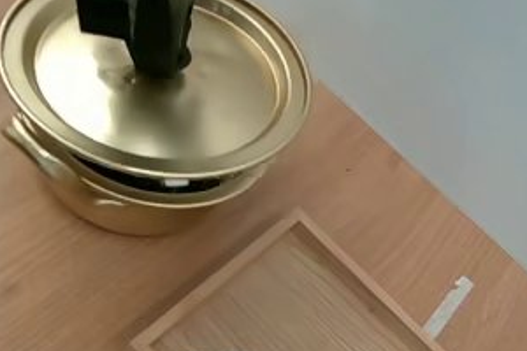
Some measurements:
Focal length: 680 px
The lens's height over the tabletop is 15 inches.
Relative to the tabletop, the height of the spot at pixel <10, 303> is 0 inches.
